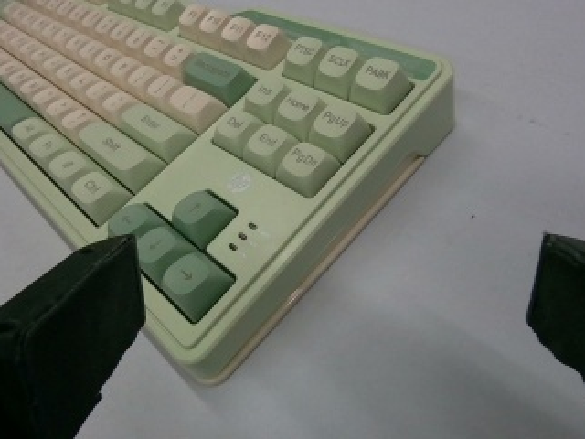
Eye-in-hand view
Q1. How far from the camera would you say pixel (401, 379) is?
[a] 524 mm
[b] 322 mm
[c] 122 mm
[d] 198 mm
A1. [c] 122 mm

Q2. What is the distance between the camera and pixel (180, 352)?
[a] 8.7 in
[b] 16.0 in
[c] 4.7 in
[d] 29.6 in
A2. [c] 4.7 in

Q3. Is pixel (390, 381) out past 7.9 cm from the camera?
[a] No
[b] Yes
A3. [b] Yes

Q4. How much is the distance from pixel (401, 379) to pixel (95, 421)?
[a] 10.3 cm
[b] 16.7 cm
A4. [a] 10.3 cm

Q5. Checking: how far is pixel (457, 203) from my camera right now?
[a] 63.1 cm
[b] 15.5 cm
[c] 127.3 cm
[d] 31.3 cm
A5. [b] 15.5 cm

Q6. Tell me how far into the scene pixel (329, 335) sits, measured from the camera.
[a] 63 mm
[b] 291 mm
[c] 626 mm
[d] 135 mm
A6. [d] 135 mm

